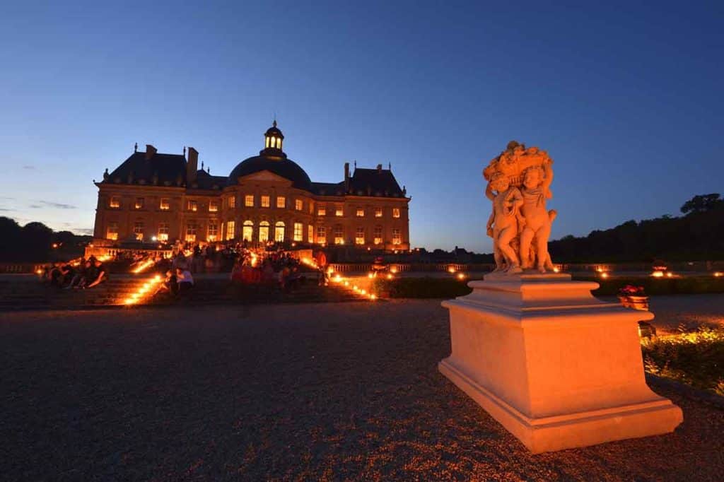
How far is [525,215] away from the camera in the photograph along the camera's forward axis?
12.7 ft

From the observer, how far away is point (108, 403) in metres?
3.52

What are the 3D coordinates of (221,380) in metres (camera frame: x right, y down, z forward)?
(-1.94, 1.93, 4.22)

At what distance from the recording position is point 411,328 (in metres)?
7.55

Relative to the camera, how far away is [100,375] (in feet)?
14.3

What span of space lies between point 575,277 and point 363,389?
17005 millimetres

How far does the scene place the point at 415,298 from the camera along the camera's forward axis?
1366cm

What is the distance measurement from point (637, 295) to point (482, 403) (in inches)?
258

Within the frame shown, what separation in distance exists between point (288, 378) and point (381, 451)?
2.11 meters

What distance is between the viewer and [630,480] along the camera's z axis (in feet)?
7.18

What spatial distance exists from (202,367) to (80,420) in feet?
5.50

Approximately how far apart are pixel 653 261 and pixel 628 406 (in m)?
22.2

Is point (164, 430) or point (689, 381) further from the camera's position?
point (689, 381)

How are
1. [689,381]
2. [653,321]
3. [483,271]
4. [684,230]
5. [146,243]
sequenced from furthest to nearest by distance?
[684,230]
[146,243]
[483,271]
[653,321]
[689,381]

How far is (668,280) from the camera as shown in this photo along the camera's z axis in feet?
48.7

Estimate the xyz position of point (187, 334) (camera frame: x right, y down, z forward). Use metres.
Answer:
(-4.01, 2.15, 7.00)

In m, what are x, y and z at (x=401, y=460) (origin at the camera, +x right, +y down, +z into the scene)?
(0.32, 1.77, 2.46)

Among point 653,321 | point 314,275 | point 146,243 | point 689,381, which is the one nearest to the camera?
point 689,381

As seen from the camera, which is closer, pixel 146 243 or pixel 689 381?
pixel 689 381

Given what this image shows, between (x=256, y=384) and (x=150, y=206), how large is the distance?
160ft

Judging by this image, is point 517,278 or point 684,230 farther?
point 684,230

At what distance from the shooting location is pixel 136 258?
2353 centimetres

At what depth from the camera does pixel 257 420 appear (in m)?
3.12
